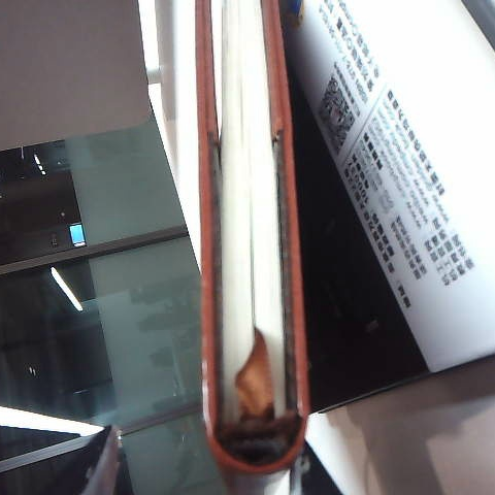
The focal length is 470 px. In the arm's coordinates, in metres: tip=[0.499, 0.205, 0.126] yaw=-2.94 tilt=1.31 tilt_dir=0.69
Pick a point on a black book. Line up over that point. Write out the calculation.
Black book: at (362, 310)
Where the gripper would land: (471, 351)
Error right in the picture ≈ -0.030 m
Error up in the picture ≈ -0.040 m (measured parallel to the ground, though from here the point appears above the landing spot)
Picture right, in the arm's axes = (cos(yaw), sin(yaw)) = (cos(-2.94), sin(-2.94)) = (-0.980, -0.200)
Picture up, in the arm's axes = (-sin(yaw), cos(yaw)) = (0.200, -0.980)
Move = error right × picture right + error up × picture up = -0.030 × (-0.980, -0.200) + (-0.040) × (0.200, -0.980) = (0.021, 0.045) m
New position = tip + move = (0.499, 0.205) + (0.021, 0.045) = (0.520, 0.250) m
Length of the move = √(0.021² + 0.045²) = 0.050 m
Already lined up (within 0.02 m)? 0.050 ≥ 0.02, so no
